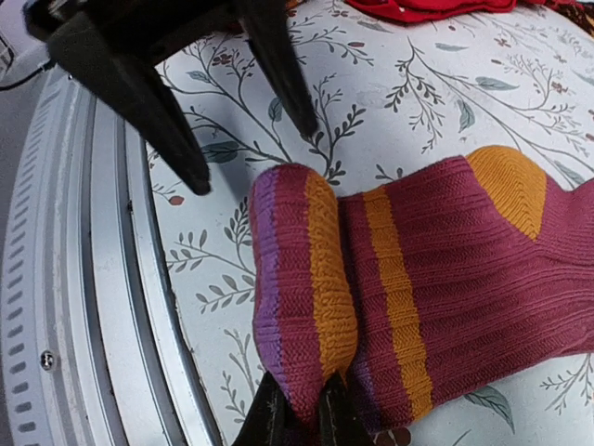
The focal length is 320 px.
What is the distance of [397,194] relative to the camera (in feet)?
0.39

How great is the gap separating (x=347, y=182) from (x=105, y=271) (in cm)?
12.4

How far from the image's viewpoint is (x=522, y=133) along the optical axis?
0.14 metres

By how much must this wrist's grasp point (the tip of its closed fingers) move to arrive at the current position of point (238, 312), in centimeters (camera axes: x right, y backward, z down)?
(-2.5, -2.5, -1.7)

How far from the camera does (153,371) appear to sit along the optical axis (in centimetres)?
11.1

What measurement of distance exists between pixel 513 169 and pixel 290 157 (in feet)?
0.34

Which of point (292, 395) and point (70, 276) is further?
point (70, 276)

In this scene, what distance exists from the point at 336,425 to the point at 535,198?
0.11 meters

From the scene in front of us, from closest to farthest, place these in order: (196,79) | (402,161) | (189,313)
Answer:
(189,313) → (402,161) → (196,79)

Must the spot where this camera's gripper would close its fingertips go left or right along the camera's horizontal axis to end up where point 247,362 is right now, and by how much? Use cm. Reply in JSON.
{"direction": "left", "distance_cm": 2.0}

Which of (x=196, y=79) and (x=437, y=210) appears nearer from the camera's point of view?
(x=437, y=210)

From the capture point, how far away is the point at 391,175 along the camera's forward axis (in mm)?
138

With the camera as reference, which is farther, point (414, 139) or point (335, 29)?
point (335, 29)

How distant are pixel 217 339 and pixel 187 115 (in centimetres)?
13.3

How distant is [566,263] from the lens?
9.4 centimetres

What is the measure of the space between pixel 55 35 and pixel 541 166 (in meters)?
0.21

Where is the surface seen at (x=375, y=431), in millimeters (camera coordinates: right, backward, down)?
(24, -82, 66)

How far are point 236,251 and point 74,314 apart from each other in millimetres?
91

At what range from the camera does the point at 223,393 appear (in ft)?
0.34

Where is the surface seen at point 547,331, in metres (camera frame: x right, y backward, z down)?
(0.090, -0.085, 0.040)

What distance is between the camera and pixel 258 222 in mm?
96

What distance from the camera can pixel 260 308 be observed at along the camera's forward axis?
3.43 inches

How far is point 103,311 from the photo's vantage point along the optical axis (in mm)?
125

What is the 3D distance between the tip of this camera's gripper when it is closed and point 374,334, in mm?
28

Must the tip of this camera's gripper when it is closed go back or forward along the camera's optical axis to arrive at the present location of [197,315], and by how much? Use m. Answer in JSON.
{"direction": "forward", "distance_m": 0.026}

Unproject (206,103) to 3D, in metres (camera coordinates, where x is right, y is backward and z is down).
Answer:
(-0.057, -0.182, -0.073)

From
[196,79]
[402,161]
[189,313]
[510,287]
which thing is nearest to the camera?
[510,287]
